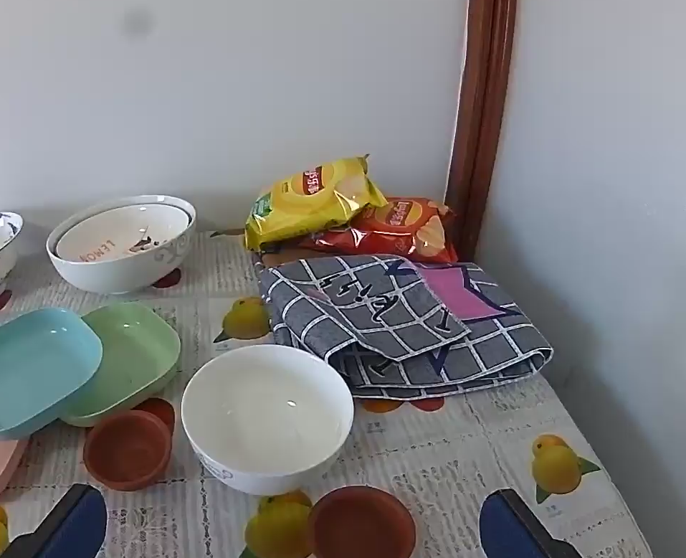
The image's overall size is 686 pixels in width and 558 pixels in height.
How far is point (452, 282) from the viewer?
0.493 meters

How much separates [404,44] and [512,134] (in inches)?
8.35

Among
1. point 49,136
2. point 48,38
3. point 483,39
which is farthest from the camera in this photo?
point 483,39

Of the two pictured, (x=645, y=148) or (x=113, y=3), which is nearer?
(x=645, y=148)

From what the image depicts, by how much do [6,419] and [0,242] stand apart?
37.1 cm

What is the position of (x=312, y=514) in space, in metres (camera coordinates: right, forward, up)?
(-0.018, 0.260, -0.153)

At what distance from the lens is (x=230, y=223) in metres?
0.679

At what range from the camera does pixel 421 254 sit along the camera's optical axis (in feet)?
1.772

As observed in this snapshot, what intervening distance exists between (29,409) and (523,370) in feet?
1.502

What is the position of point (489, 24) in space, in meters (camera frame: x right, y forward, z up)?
(0.233, 0.583, 0.405)

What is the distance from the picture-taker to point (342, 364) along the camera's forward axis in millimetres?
389

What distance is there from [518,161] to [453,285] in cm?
28.2

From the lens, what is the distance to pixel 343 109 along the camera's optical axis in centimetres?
64.5

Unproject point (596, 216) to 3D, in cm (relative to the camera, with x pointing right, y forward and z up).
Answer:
(32.2, 49.8, 9.3)

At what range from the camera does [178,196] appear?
0.629 meters

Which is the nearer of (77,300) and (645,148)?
(645,148)

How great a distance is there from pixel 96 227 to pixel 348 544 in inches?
20.64

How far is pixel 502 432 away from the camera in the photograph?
370 mm

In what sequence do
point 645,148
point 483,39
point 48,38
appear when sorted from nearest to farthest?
point 645,148
point 48,38
point 483,39

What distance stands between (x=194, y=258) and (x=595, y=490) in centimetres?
54.2

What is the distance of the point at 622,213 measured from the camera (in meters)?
0.456

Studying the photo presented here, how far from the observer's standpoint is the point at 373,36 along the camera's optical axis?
59.8cm

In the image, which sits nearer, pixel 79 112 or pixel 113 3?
pixel 113 3
